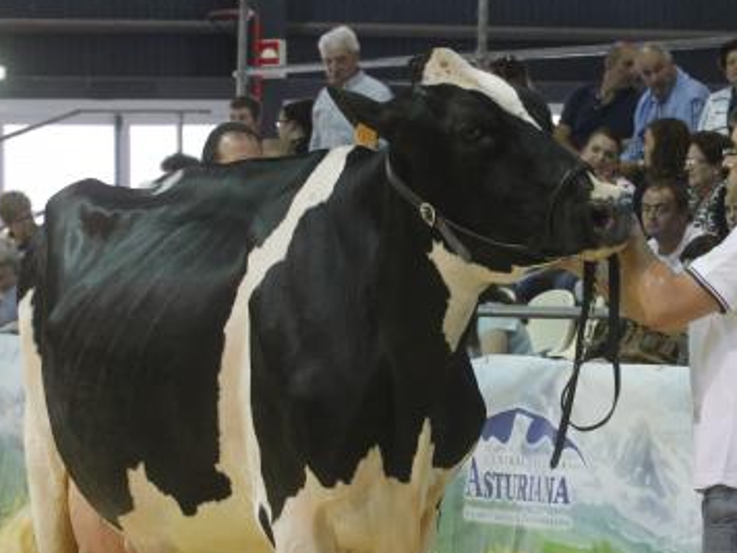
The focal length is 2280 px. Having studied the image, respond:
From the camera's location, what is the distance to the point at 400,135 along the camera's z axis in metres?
6.13

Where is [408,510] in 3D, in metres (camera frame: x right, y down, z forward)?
(0.11, 0.65, 6.32)

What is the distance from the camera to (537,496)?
939 cm

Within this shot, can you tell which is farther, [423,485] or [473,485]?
[473,485]

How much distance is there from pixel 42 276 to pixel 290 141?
5.74 metres

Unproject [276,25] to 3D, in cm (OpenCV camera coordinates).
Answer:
(-104, -285, 2618)

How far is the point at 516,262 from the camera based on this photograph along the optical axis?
5.99m

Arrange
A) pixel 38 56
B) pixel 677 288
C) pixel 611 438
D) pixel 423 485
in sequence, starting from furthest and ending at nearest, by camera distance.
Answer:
pixel 38 56, pixel 611 438, pixel 423 485, pixel 677 288

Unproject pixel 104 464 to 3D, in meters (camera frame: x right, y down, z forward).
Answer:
(-0.82, 0.58, 7.10)

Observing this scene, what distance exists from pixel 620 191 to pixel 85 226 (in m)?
2.52

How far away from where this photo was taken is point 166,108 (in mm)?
26041

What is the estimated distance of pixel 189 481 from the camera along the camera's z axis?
6764mm

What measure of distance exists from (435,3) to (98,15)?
3.90 m

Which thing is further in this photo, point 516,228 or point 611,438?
point 611,438

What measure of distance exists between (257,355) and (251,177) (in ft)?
2.91

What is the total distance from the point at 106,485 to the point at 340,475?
120 cm

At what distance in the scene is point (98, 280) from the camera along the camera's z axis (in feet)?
23.9

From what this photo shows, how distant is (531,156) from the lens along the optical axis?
5.92m

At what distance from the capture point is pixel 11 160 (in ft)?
85.7

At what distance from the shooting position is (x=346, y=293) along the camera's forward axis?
6.25 m

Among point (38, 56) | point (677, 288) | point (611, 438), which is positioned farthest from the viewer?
point (38, 56)

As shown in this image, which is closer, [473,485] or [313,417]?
[313,417]

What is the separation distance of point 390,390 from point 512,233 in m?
0.60
